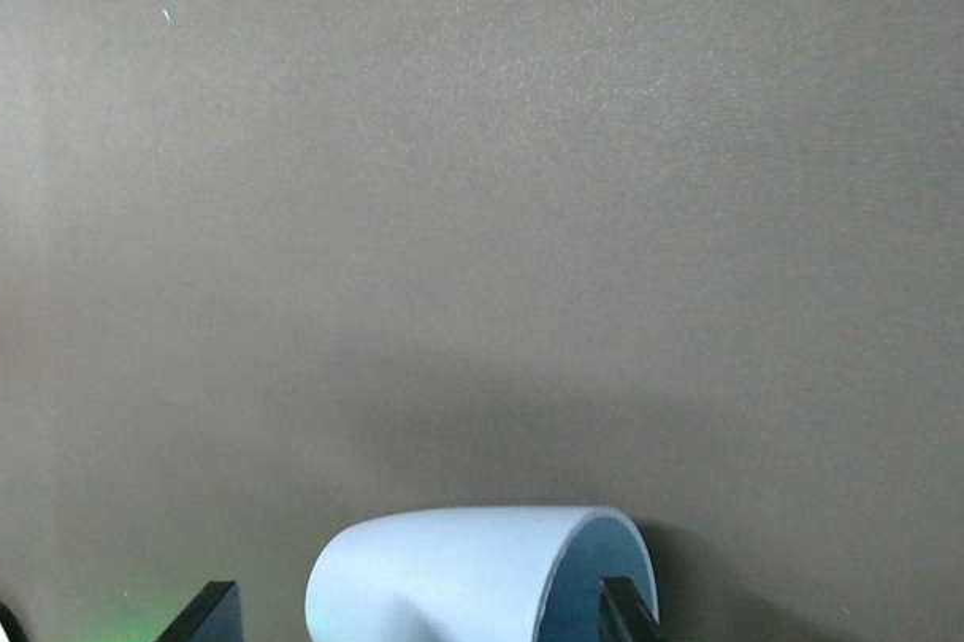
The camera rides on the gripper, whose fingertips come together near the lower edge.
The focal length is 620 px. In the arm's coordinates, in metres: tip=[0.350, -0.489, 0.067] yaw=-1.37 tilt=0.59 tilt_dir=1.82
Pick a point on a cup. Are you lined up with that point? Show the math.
Cup: pixel (439, 626)
Going straight down, the gripper lands at: (424, 618)
Error right in the picture ≈ 0.006 m
Error up in the picture ≈ -0.001 m
Picture right, in the arm's axes = (cos(yaw), sin(yaw)) = (cos(-1.37), sin(-1.37)) = (0.199, -0.980)
Picture up, in the arm's axes = (-sin(yaw), cos(yaw)) = (0.980, 0.199)
Move = error right × picture right + error up × picture up = 0.006 × (0.199, -0.980) + (-0.001) × (0.980, 0.199) = (0.000, -0.006) m
Target = tip + move = (0.350, -0.489) + (0.000, -0.006) = (0.350, -0.495) m
Length of the move = √(0.000² + (-0.006)²) = 0.006 m
Lined up (within 0.02 m)? 0.006 < 0.02, so yes
